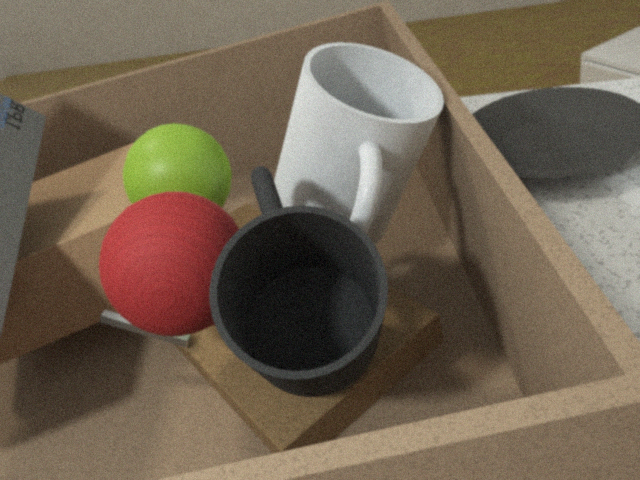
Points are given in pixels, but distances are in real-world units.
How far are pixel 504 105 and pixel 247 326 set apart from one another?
1.079 ft

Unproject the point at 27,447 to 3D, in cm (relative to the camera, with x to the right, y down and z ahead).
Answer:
(-17.3, 12.3, 33.9)

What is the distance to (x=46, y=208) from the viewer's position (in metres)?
0.402

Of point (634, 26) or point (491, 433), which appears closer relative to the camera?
point (491, 433)

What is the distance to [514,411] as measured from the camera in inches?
5.95

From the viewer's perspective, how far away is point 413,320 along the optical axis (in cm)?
31.3

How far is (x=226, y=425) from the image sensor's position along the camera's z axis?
1.038 ft

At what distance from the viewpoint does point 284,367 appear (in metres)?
0.289

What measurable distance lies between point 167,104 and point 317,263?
26.6 centimetres

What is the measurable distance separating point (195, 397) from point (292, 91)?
27.7 cm

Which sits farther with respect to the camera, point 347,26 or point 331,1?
point 331,1

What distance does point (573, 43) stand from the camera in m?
2.328

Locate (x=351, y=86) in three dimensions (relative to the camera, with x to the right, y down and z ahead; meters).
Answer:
(0.018, -0.089, 0.333)

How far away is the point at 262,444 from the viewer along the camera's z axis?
0.301 metres

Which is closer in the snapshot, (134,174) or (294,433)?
(294,433)

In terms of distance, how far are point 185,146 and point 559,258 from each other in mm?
208

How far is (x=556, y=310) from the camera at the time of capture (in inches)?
7.78
